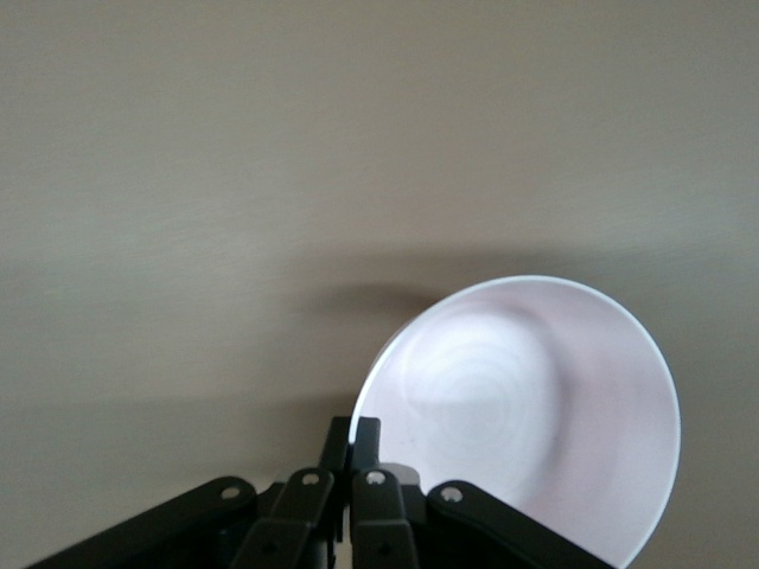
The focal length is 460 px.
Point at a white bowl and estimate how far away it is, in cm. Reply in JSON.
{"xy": [525, 390], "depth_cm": 19.6}
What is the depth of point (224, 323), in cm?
20.6
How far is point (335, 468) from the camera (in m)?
0.13
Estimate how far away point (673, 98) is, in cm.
21.3
